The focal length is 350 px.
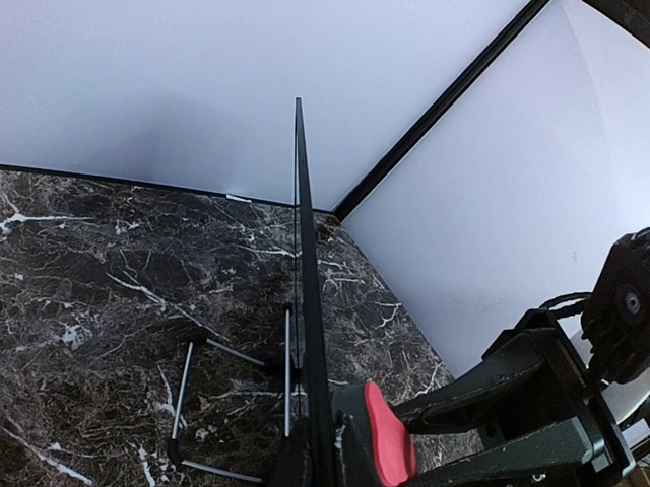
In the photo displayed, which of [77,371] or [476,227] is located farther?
[476,227]

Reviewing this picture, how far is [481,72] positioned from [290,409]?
88.2 centimetres

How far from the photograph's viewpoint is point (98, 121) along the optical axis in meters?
0.401

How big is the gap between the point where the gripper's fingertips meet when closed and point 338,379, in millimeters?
422

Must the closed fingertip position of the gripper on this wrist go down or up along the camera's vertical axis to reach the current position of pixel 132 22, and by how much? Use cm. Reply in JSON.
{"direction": "up", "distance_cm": 32.7}

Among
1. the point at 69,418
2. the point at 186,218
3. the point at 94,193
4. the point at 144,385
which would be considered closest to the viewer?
the point at 69,418

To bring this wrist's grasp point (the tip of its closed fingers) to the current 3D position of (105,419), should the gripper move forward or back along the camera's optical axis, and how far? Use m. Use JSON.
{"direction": "forward", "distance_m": 0.149}

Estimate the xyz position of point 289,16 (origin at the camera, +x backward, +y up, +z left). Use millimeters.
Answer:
(-444, 342, 39)

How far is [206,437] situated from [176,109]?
1.447ft

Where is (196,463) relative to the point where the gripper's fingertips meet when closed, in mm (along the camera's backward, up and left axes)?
(-176, -150, 114)

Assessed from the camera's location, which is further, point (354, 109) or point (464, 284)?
point (464, 284)

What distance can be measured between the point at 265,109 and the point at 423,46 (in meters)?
0.372

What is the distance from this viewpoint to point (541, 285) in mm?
684

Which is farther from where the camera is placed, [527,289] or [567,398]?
[527,289]

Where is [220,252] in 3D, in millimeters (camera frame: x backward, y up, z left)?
(-519, -11, 145)

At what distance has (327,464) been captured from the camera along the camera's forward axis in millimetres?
70

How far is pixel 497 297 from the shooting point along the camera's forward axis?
74.9cm

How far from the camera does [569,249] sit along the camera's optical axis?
646 mm

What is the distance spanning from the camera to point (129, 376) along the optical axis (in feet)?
0.944

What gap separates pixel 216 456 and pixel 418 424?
24.3 cm

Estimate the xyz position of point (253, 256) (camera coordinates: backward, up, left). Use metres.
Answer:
(-0.567, -0.018, 0.103)

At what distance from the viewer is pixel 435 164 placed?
2.788 ft

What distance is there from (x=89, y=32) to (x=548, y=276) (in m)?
0.945

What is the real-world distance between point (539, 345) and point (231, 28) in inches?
19.62

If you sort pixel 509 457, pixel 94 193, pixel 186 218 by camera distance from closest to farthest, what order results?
1. pixel 509 457
2. pixel 94 193
3. pixel 186 218

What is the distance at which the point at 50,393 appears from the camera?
0.220m

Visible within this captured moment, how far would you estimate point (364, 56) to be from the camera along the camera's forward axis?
58.4 centimetres
